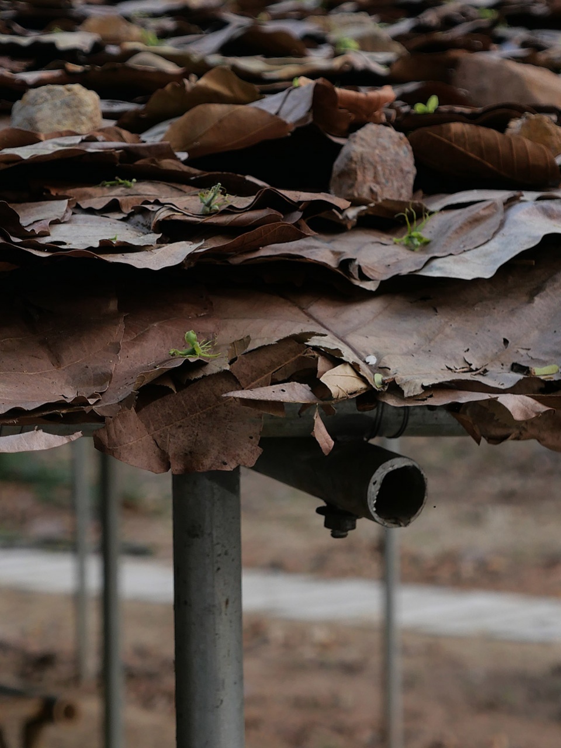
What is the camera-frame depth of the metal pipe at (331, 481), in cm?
214.0
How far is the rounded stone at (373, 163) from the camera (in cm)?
230.5
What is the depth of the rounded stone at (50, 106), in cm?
236.3
